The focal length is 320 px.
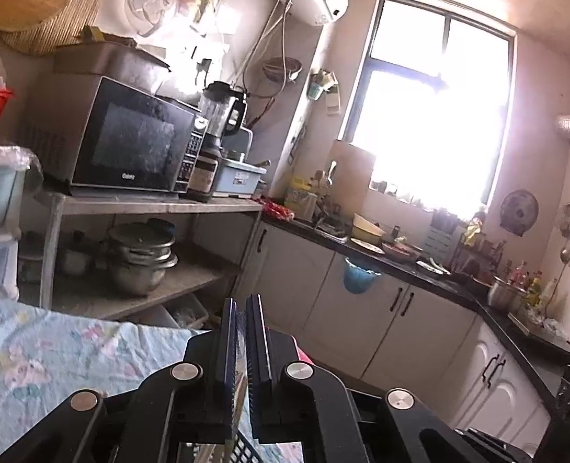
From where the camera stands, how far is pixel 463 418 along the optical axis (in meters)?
1.019

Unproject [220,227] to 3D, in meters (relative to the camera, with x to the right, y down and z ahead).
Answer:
(-0.349, -0.025, 1.743)

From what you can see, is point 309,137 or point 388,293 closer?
point 388,293

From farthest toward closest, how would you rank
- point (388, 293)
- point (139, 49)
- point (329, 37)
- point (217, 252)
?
point (329, 37), point (217, 252), point (388, 293), point (139, 49)

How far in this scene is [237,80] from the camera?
5.416 feet

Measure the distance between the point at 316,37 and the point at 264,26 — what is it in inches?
18.26

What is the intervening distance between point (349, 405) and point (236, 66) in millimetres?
1825

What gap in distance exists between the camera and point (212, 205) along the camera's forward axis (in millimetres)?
1159

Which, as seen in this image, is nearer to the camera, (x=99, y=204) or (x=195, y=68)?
(x=99, y=204)

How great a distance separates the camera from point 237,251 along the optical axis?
5.604ft

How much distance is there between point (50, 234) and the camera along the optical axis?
0.559 m

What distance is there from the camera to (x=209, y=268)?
151.9 centimetres

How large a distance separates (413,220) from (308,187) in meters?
0.718

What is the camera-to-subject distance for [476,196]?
1.905 meters

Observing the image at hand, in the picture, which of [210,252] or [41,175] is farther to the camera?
[210,252]

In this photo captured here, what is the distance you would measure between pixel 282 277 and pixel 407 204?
965 mm

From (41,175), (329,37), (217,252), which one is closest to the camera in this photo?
(41,175)

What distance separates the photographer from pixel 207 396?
0.072 meters

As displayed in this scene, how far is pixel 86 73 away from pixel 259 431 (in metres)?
0.800

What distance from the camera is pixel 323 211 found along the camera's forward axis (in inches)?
74.02

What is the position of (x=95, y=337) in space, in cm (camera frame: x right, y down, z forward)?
(-35.8, 20.8, 51.9)

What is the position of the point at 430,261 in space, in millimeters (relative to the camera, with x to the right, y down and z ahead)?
(884, 176, 1811)
